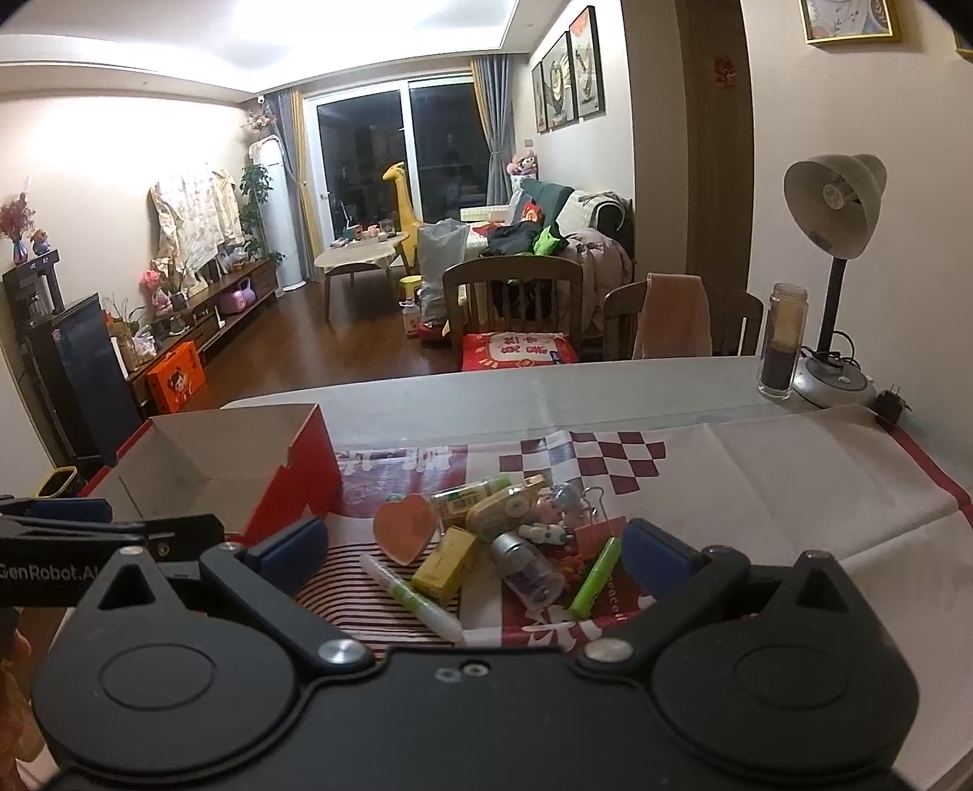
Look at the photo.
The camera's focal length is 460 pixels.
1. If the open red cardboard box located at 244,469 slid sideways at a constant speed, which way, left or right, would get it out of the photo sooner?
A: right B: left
B
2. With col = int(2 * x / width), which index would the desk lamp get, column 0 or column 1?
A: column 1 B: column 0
A
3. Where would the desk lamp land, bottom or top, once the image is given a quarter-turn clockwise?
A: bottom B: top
A
